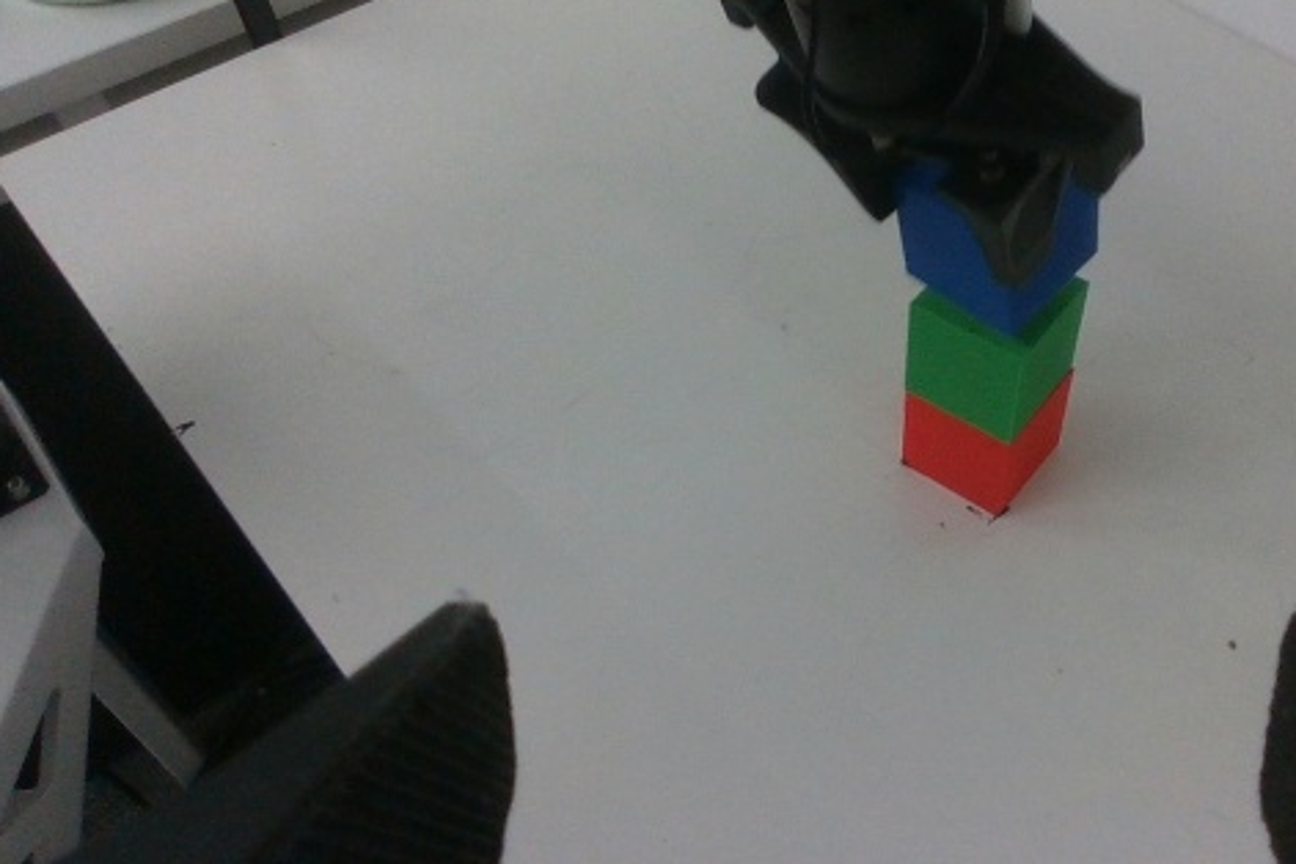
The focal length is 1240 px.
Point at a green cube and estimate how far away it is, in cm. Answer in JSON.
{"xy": [983, 372], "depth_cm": 46.2}
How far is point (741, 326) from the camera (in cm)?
59.4
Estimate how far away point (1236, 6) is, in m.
0.73
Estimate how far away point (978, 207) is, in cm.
36.1
